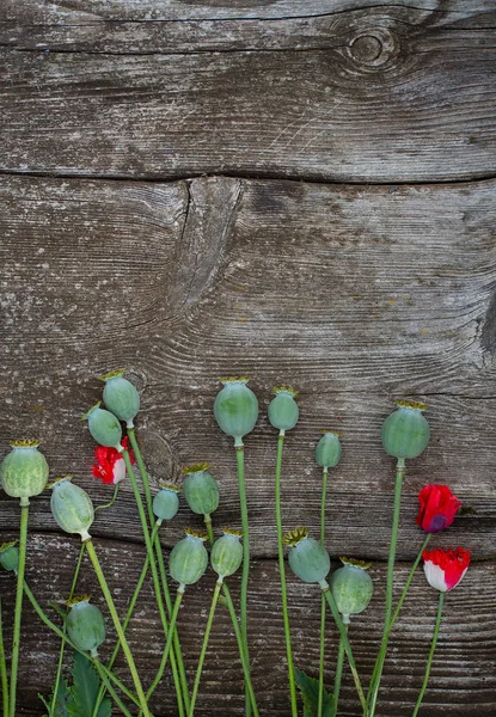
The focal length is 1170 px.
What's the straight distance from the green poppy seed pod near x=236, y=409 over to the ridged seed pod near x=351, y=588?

158 millimetres

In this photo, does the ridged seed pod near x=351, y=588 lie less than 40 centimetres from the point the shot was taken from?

No

